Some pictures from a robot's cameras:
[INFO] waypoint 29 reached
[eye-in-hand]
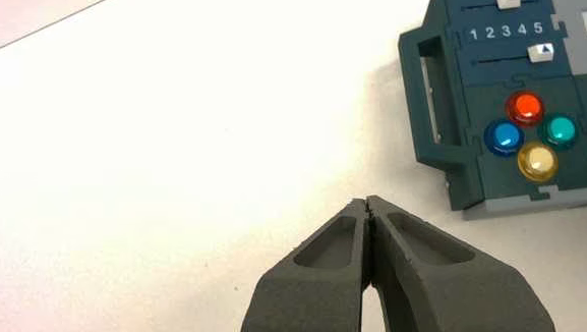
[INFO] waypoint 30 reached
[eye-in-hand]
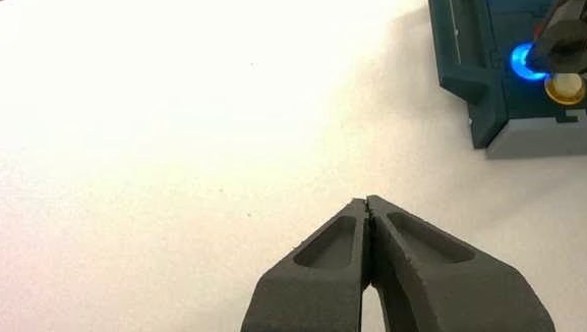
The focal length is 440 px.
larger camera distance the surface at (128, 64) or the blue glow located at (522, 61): The surface at (128, 64).
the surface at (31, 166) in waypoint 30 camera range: 480 mm.
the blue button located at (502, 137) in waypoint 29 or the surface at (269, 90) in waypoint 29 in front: The blue button located at (502, 137) in waypoint 29.
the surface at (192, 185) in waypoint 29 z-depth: 472 mm.
